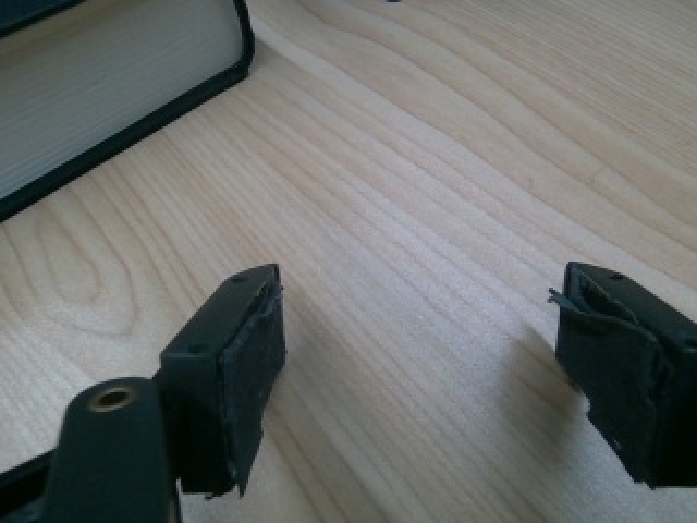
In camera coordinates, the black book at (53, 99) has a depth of 12.3 cm.
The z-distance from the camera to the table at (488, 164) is 13.3 cm.
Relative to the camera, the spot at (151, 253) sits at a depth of 12.3 cm.
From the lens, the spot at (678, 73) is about 15.0 cm away.
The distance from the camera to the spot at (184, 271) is 12.0 cm.
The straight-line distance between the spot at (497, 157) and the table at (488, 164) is 0.4 cm.
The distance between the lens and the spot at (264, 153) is 13.9 cm.
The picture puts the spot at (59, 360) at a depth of 10.9 cm.
